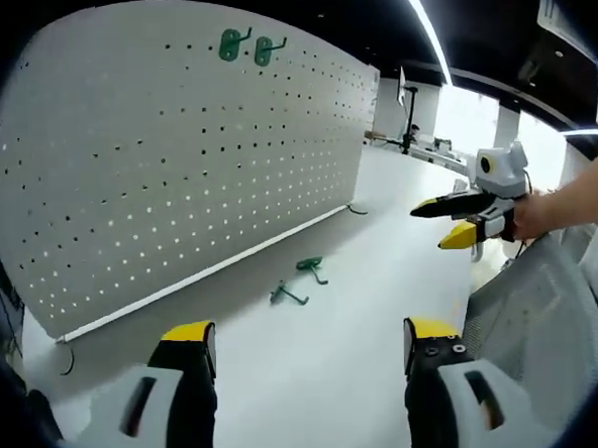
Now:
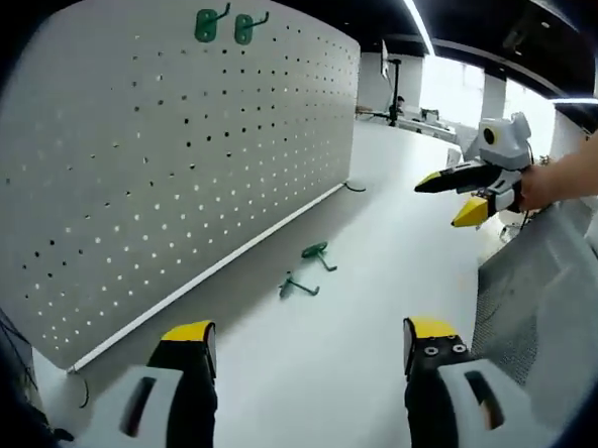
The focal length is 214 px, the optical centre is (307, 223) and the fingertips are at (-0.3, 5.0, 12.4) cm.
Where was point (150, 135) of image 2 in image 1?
[167, 139]
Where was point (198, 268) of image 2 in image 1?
[198, 266]
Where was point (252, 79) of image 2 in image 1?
[266, 98]
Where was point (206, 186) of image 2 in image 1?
[215, 191]
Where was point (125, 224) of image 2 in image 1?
[138, 215]
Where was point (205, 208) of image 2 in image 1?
[212, 211]
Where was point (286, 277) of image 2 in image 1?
[279, 285]
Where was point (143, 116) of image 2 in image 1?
[164, 121]
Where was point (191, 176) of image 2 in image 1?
[203, 181]
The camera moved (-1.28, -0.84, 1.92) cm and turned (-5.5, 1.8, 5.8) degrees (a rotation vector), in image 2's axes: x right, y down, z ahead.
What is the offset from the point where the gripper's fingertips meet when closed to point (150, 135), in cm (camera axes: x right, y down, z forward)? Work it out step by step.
In image 1: (167, 139)
Lens distortion: too large to triangulate
Depth ≈ 14.9 cm
Right of the camera ≈ -14.9 cm
Down from the camera ≈ -8.4 cm
From the fingertips = (right, down, depth) − fingertips = (-14.9, -8.4, 14.9) − (-0.3, 5.0, 12.4) = (-14.6, -13.4, 2.5) cm
Between the fingers? no
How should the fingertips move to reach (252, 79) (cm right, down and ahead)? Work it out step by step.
In image 1: (266, 98)
Lens distortion: too large to triangulate
Depth ≈ 21.3 cm
Right of the camera ≈ -6.8 cm
Down from the camera ≈ -17.8 cm
From the fingertips = (right, down, depth) − fingertips = (-6.8, -17.8, 21.3) − (-0.3, 5.0, 12.4) = (-6.5, -22.8, 8.9) cm
Between the fingers? no
